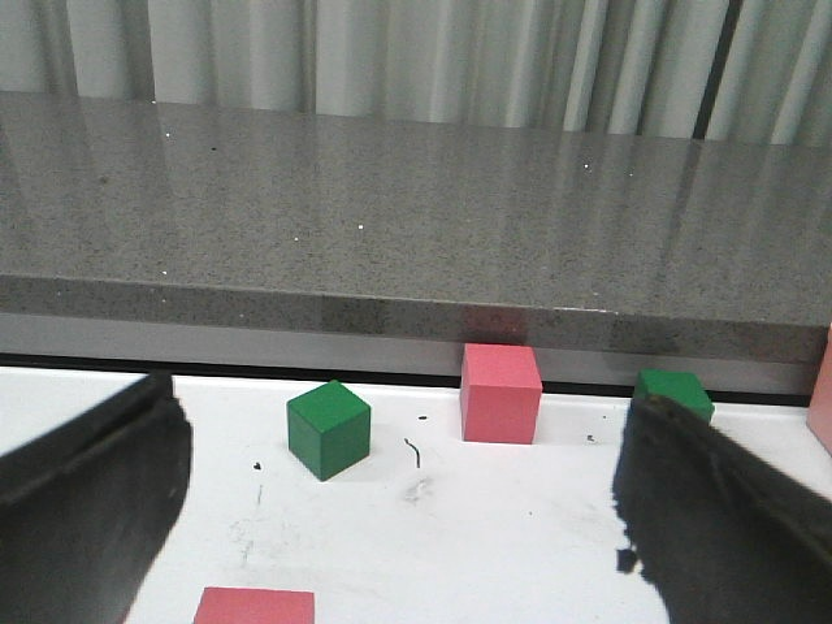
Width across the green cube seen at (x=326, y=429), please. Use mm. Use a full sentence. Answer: To fit around the green cube seen at (x=326, y=429), the fingers should spread 76 millimeters.
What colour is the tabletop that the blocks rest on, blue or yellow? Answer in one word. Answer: White
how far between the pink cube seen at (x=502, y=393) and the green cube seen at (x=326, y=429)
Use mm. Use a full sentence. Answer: From the pink cube seen at (x=502, y=393) to the green cube seen at (x=326, y=429) it is 146 millimeters.
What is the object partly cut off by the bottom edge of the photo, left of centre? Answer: A red block
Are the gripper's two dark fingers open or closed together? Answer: The gripper's fingers are open, with a wide gap between them.
